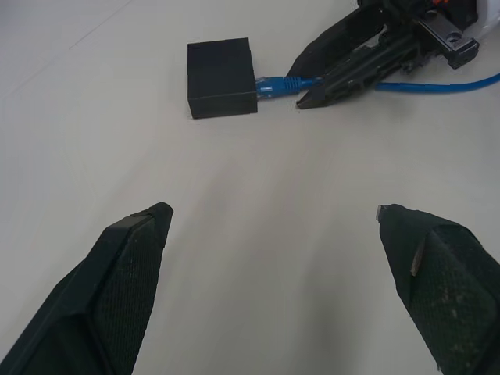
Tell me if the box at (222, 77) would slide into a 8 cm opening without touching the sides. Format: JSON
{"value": true}

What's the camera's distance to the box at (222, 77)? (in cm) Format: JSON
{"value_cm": 20.4}

